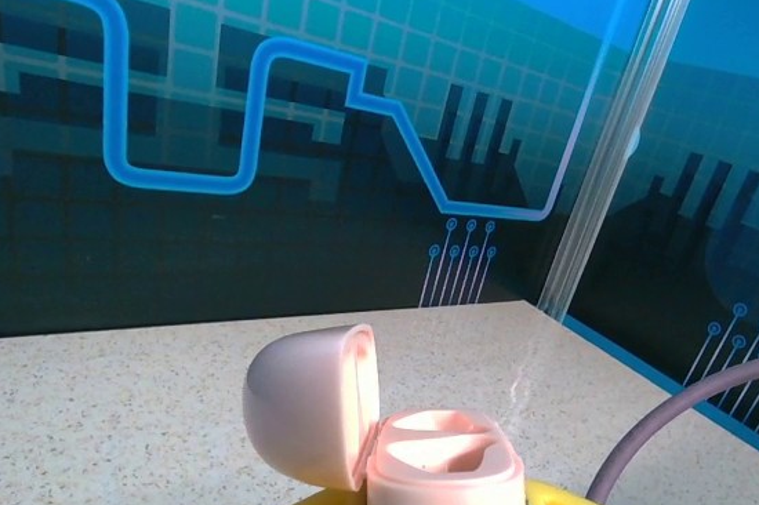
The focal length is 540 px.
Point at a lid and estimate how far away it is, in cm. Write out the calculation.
Location: (312, 381)
Edges: (311, 331), (311, 483)
Apparent span = 483 - 331 = 152 px
Physical span ≈ 2.0 cm
Distance = focal length × physical span / apparent span = 540 × 2.0 / 152 = 7.1 cm
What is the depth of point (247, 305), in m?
0.602
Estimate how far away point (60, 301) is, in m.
0.483
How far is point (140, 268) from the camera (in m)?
0.514
